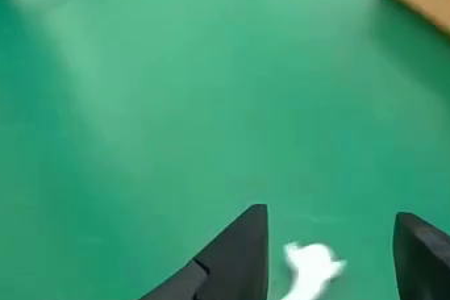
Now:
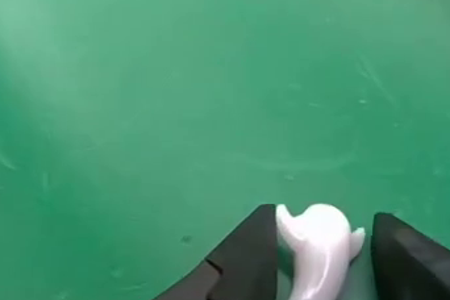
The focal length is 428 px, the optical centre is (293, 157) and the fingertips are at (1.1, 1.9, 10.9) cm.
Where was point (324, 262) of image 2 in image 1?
[314, 277]
